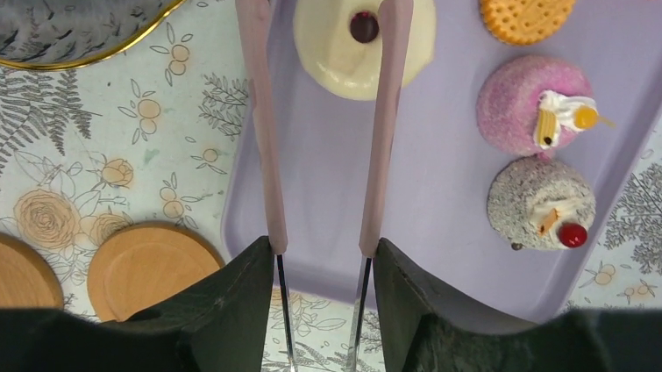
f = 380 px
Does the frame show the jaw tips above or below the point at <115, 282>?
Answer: above
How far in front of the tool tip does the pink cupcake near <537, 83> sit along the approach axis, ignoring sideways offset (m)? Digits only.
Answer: 0.082
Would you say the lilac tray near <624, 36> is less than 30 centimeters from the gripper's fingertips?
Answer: yes
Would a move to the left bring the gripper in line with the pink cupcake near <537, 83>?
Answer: no
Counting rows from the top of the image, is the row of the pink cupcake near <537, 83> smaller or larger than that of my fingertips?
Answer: smaller
